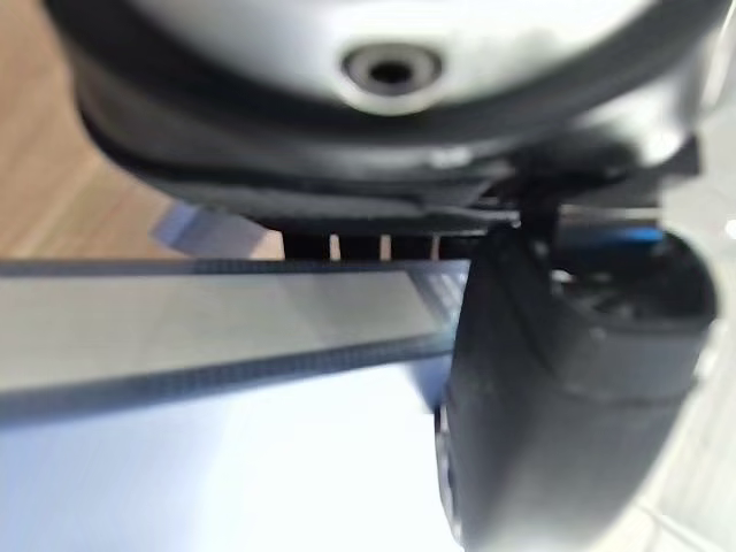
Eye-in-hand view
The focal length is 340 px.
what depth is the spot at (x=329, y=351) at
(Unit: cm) approximately 6.1cm
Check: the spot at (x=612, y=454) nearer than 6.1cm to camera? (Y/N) Y
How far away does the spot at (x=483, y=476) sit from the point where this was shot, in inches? approximately 2.1in
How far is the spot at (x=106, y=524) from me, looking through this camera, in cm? approximately 6.0cm
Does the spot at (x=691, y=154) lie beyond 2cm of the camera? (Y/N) Y
